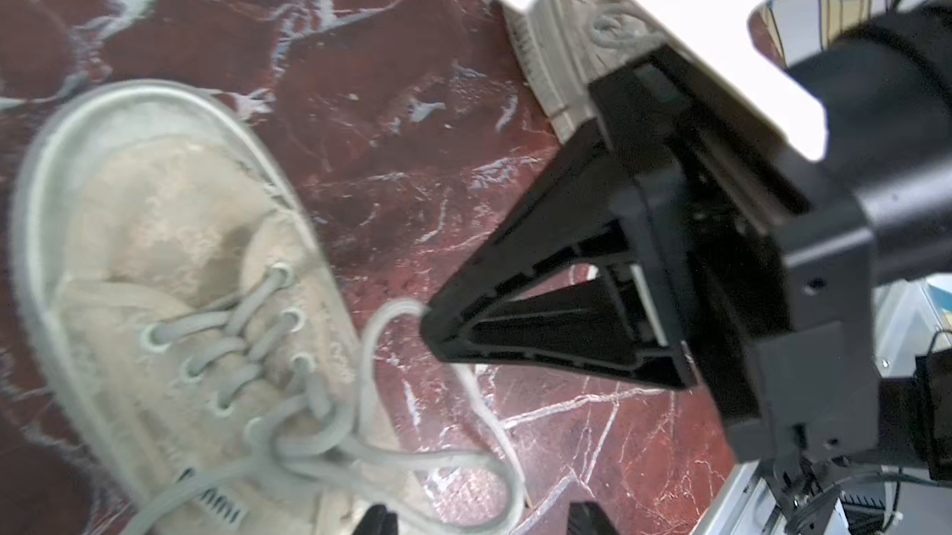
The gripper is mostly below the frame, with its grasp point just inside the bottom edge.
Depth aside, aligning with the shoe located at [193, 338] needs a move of 3.7 in to the left and 0.0 in up.
